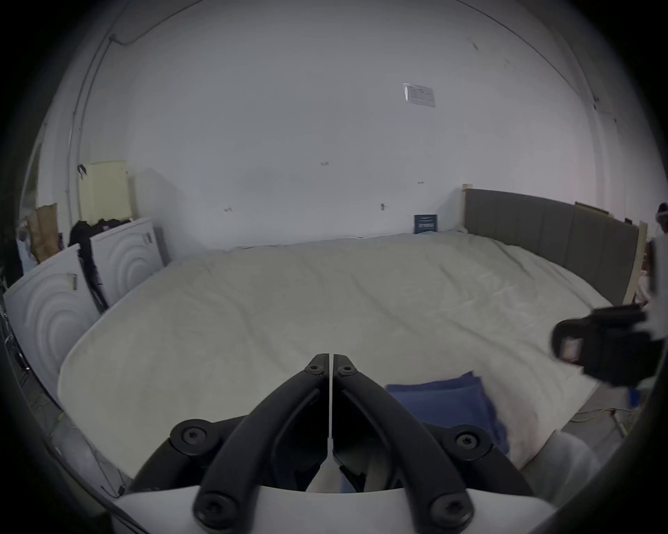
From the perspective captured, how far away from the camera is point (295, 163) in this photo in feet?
3.47

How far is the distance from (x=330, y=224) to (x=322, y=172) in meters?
0.32

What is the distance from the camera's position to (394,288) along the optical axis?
0.56 meters

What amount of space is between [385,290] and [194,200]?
131.8 centimetres

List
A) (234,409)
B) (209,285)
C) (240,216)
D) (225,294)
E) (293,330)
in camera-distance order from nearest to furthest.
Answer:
(234,409) < (293,330) < (225,294) < (209,285) < (240,216)

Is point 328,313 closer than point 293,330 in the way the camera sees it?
No

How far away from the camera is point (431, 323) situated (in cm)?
39.8

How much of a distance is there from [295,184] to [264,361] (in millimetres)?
1027

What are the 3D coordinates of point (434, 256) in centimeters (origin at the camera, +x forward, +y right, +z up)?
(75.5, 41.4, 4.7)

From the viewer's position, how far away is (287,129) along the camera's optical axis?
971mm

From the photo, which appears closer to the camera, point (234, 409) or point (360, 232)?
point (234, 409)

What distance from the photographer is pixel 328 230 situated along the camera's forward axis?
121.6 cm

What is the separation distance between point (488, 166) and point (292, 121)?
1445 mm

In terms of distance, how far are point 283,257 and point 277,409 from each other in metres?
0.87

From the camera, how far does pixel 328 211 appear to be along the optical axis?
1.17m

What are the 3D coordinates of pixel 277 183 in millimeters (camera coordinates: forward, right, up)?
(1092, -343, 510)

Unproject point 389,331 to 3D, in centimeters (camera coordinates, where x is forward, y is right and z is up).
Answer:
(39.2, 11.7, -13.4)

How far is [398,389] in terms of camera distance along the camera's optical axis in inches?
10.35

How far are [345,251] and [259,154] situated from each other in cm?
80.2

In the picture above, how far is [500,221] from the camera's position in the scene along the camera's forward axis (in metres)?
0.79

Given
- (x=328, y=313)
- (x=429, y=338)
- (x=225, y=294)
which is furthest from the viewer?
(x=225, y=294)

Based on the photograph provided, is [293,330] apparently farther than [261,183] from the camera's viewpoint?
No

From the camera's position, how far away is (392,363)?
315mm
